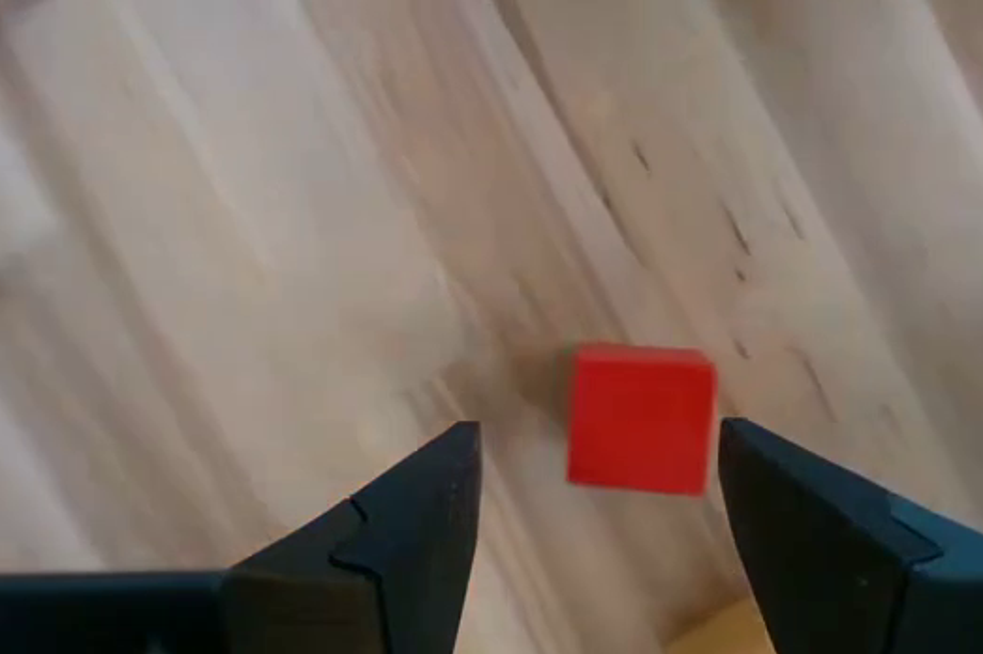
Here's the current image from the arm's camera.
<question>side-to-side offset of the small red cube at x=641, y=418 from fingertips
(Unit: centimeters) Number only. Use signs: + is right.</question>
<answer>1.0</answer>
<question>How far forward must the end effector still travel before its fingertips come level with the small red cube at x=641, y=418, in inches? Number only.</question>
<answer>0.9</answer>
